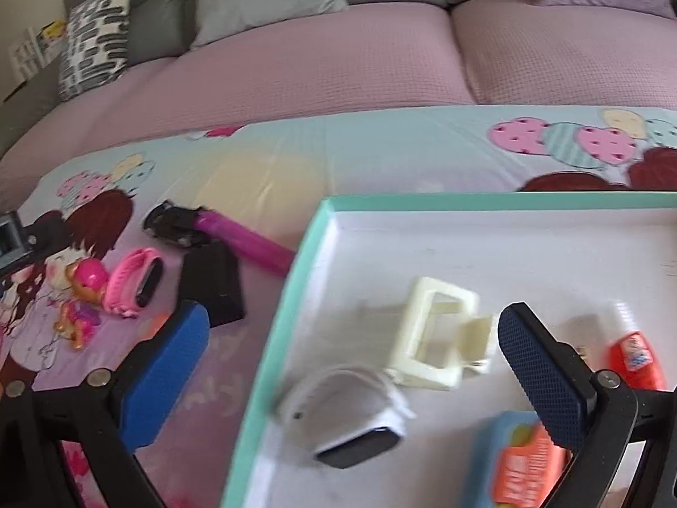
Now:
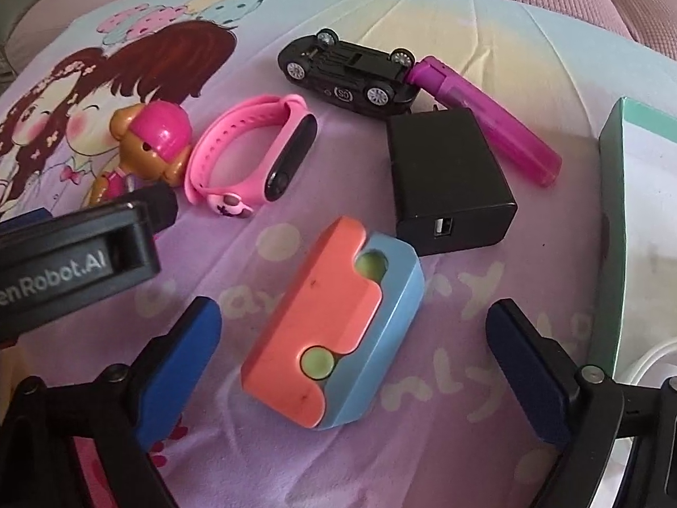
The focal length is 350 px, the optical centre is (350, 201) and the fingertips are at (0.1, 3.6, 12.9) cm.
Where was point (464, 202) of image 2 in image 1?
[203, 298]
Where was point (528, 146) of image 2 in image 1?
[266, 252]
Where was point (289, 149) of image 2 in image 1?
[147, 278]
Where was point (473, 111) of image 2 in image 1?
[229, 239]
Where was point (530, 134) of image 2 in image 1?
[269, 243]
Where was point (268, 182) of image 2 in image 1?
[137, 297]
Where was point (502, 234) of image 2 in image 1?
[244, 312]
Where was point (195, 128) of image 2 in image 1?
[109, 272]
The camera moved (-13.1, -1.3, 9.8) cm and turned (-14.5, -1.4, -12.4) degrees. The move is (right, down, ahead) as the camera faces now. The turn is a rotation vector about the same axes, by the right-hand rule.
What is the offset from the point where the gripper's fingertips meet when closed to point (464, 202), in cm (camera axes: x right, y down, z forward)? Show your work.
In image 1: (203, 298)
Lens distortion: too large to triangulate
Depth by eye ≈ 11.1 cm
Right of the camera = (x − centre x) × depth ÷ focal length = (464 − 350) × 11.1 ÷ 350 = 3.6 cm
Down from the camera = (y − centre y) × depth ÷ focal length = (202 − 201) × 11.1 ÷ 350 = 0.0 cm
Offset = (right, down, depth) − fingertips = (3.6, 0.0, 11.1) − (0.1, 3.6, 12.9) = (3.5, -3.6, -1.8) cm
Between the fingers? no
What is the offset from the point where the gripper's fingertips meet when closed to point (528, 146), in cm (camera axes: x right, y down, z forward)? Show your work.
In image 1: (266, 252)
Lens distortion: too large to triangulate
Depth by eye ≈ 13.9 cm
Right of the camera ≈ 7.9 cm
Down from the camera ≈ -2.4 cm
Offset = (right, down, depth) − fingertips = (7.9, -2.4, 13.9) − (0.1, 3.6, 12.9) = (7.8, -6.0, 1.0) cm
Between the fingers? no
